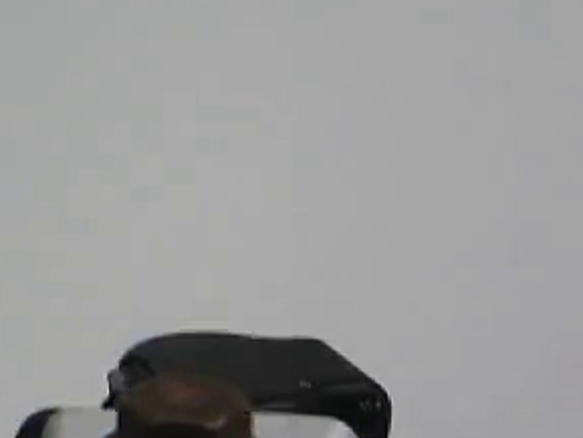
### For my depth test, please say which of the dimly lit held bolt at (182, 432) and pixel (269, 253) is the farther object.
pixel (269, 253)

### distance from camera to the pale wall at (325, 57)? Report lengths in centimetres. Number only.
64.4

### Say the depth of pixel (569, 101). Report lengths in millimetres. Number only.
635

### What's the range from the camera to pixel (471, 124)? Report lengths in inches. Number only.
25.2

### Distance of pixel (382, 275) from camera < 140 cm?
yes

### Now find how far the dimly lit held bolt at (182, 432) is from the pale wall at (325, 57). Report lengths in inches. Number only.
21.9

